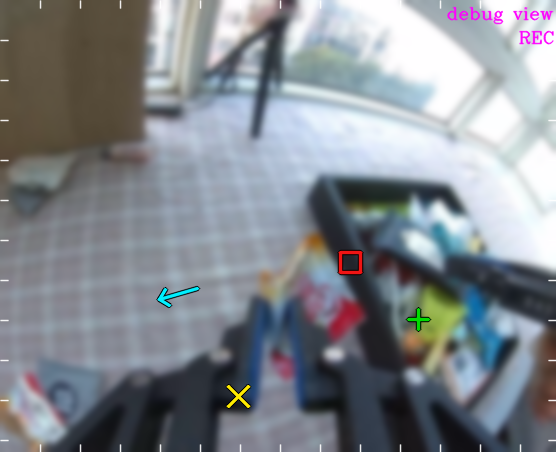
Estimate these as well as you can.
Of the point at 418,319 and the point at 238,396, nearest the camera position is the point at 238,396.
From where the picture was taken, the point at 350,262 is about 0.291 m away.
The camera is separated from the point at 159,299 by 0.265 m.
